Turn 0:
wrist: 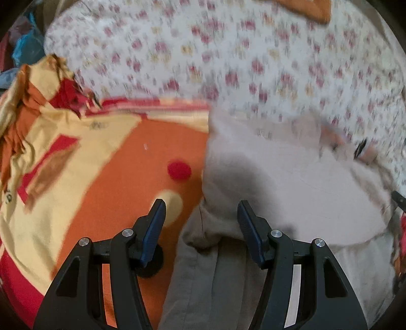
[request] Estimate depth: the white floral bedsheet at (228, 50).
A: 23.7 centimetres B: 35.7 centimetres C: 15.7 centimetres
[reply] A: 23.7 centimetres
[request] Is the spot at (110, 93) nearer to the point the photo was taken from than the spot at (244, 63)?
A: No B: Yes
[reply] A: No
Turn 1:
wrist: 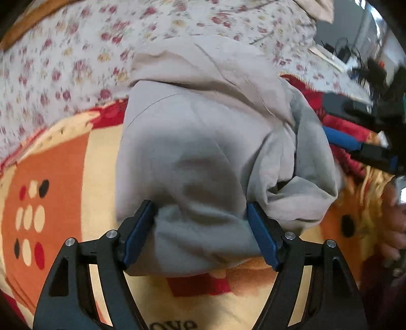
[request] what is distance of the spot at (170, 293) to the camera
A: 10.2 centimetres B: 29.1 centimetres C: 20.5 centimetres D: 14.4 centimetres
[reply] A: 10.2 centimetres
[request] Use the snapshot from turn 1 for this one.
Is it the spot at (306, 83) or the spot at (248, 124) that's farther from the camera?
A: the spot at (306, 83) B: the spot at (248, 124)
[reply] A: the spot at (306, 83)
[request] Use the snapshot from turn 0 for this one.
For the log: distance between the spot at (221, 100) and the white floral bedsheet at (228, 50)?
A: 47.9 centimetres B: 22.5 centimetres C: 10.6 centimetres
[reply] C: 10.6 centimetres
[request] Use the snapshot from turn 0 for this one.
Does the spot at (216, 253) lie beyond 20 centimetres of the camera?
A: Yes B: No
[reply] B: No
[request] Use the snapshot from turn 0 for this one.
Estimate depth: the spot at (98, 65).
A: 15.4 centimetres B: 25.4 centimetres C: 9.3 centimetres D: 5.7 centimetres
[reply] B: 25.4 centimetres
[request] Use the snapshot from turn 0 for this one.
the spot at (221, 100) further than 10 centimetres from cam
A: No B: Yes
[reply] B: Yes
